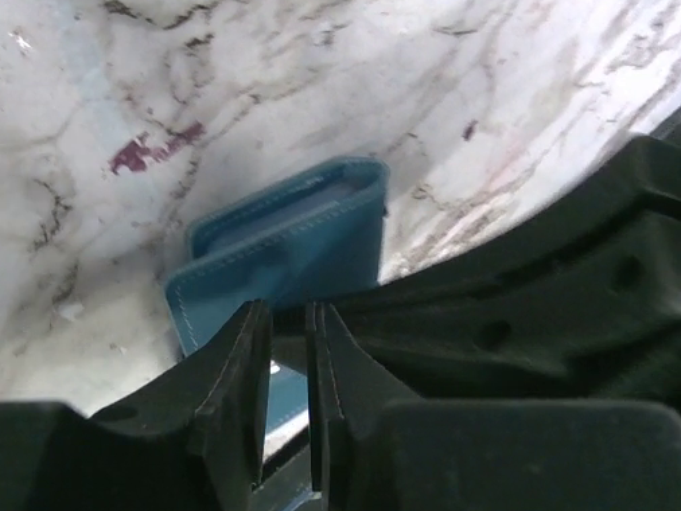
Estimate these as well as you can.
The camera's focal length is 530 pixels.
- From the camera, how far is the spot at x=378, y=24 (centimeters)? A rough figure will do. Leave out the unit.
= 16
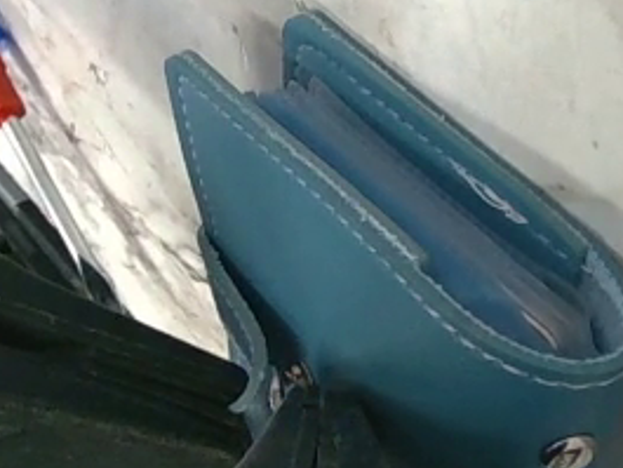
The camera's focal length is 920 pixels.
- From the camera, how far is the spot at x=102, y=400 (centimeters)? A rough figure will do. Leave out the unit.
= 13
